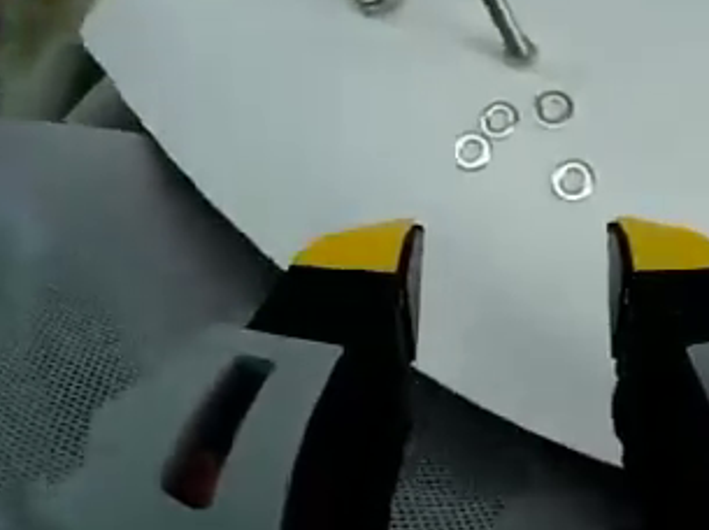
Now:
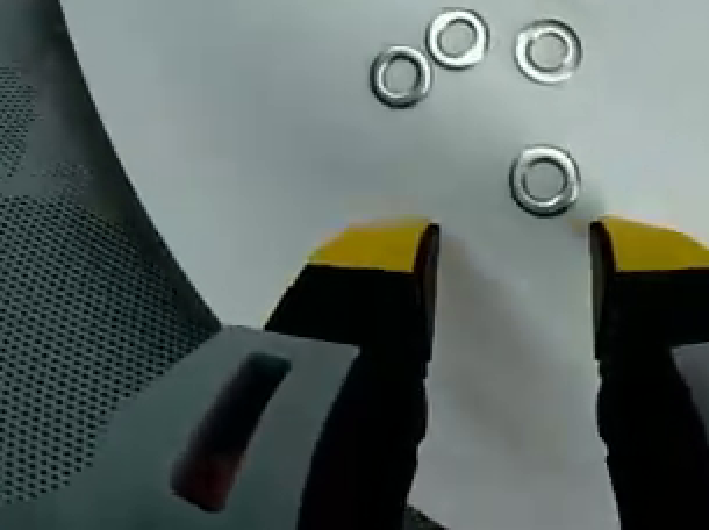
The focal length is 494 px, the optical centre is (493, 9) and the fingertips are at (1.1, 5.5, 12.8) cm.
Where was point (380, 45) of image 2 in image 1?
[454, 137]
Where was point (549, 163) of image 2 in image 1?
[573, 172]
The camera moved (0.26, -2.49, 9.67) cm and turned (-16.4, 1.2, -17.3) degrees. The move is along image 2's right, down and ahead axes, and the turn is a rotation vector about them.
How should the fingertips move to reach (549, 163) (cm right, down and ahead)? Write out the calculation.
Same point in image 1: (573, 172)
Lens distortion: small
Without the rotation = (573, 172) rotated by (16.4, -1.2, 17.3) degrees = (530, 41)
Shift in y = 41 - 163 = -122 px
Pixels from centre = 41 - 9 = 32 px
Depth = (focal length · move down - pixels from centre · move ahead) / shift = (494 · (-2.49) - 32 · 9.67) / (-122) = (-1230.06 - 309.44) / (-122) = -1539.5 / (-122) = 12.6 cm
Right of the camera ≈ 1.5 cm
Down from the camera ≈ 4.1 cm
From the fingertips = (right, down, depth) - fingertips = (1.5, 4.1, 12.6) - (1.1, 5.5, 12.8) = (0.4, -1.4, -0.2) cm
If I closed now, would that point be between the fingertips? maybe
